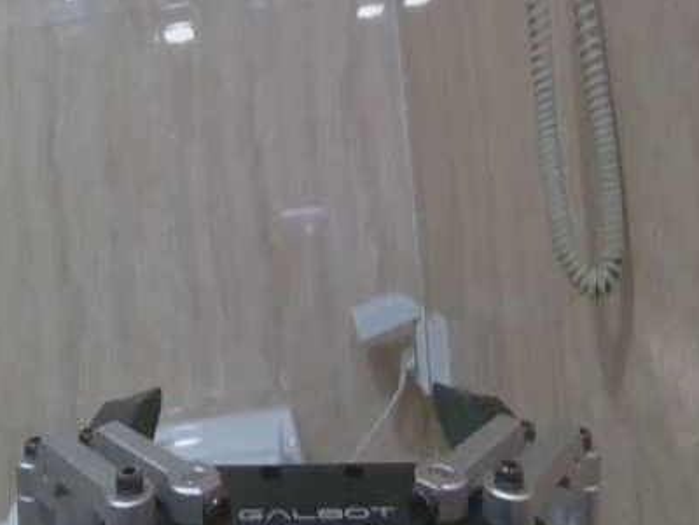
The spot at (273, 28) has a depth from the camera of 1078 mm.
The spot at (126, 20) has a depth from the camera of 1051 mm.
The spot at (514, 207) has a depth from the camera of 604 mm.
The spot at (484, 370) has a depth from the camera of 720 mm.
